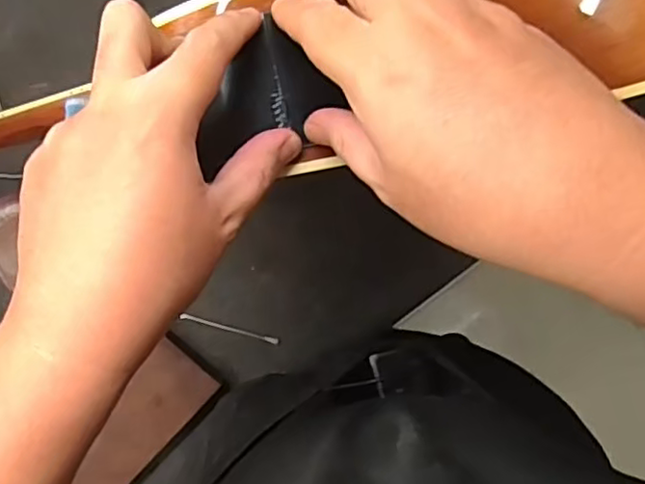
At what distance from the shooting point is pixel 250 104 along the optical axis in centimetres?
33.1

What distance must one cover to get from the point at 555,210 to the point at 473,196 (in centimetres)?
2.7

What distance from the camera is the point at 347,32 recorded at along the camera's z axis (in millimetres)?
260

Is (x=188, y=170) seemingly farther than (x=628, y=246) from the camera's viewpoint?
Yes

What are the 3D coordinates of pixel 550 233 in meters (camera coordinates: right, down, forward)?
(0.077, -0.003, 0.234)

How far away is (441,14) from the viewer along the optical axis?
0.25 m

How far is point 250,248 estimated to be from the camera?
0.64 m

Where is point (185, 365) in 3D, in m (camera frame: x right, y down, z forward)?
(-0.139, 0.125, 0.626)

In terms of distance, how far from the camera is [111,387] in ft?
0.81

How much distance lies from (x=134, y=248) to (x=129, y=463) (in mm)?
455

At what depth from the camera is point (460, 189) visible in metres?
0.24

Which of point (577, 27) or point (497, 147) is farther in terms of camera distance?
point (577, 27)

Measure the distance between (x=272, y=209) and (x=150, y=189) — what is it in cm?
38.7

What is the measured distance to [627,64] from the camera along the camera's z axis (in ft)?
1.02

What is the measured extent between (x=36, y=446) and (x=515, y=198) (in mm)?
205

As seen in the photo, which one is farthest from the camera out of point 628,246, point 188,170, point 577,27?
point 577,27

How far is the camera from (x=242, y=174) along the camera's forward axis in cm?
29.9

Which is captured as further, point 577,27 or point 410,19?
point 577,27

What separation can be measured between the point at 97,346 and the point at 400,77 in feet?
0.51

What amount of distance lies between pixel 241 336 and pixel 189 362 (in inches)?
2.34

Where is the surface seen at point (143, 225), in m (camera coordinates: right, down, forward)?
(-0.073, -0.007, 0.249)

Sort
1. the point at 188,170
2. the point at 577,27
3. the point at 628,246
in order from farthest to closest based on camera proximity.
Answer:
the point at 577,27, the point at 188,170, the point at 628,246

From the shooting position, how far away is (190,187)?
264mm
